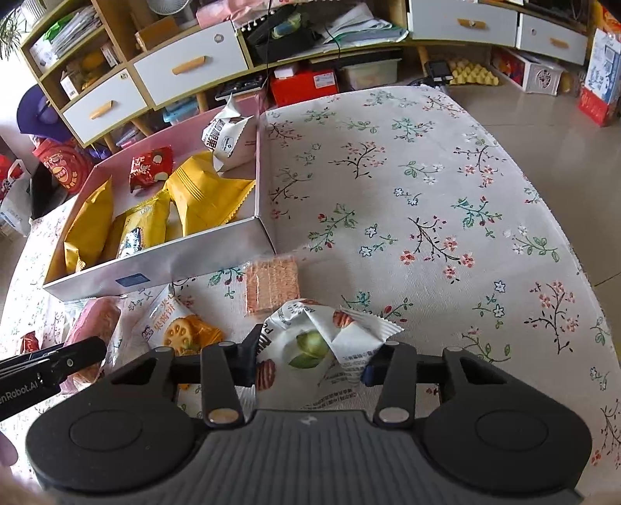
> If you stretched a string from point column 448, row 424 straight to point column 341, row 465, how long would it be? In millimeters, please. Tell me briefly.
That's roughly 25 millimetres.
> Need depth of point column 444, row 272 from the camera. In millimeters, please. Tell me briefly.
Point column 444, row 272 sits about 186 millimetres away.
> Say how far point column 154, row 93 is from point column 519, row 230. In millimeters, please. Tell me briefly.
About 1110 millimetres apart.
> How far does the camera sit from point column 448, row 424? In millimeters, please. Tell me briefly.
Depth: 50 millimetres.
